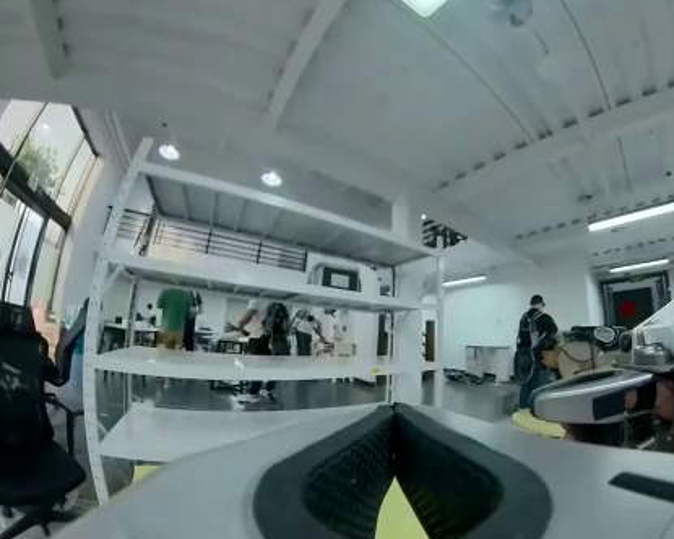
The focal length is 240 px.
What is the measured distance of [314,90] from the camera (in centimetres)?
165.1

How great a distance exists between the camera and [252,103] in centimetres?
181.5

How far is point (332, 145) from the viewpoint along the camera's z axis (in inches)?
83.07

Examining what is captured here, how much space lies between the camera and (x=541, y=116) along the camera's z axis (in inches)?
53.31

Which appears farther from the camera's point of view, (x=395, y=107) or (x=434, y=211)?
(x=434, y=211)

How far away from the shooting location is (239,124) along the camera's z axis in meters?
1.786

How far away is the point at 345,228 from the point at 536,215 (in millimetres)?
2935

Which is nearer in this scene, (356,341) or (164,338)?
(164,338)

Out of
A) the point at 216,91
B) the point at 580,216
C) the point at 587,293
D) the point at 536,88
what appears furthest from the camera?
the point at 587,293

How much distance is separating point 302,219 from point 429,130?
4.527 ft

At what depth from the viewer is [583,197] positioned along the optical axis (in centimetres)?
202.2

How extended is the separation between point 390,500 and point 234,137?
2399mm

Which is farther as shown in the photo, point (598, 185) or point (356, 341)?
point (356, 341)

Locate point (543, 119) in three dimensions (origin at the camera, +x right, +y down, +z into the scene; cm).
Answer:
(156.8, -125.1, 137.1)

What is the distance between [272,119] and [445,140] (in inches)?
57.32

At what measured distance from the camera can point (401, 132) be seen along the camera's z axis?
1.939 m

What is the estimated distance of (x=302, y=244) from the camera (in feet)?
6.150

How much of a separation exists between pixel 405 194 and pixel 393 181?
177mm

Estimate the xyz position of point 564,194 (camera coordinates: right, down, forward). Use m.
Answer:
(2.627, -0.960, 2.104)

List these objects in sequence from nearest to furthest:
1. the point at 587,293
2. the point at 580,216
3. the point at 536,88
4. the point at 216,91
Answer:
the point at 536,88
the point at 216,91
the point at 580,216
the point at 587,293

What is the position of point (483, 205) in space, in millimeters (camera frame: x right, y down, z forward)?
(1847, -861, 2769)

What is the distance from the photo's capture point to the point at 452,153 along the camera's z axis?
6.754ft

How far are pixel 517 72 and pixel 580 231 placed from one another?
8.993 ft
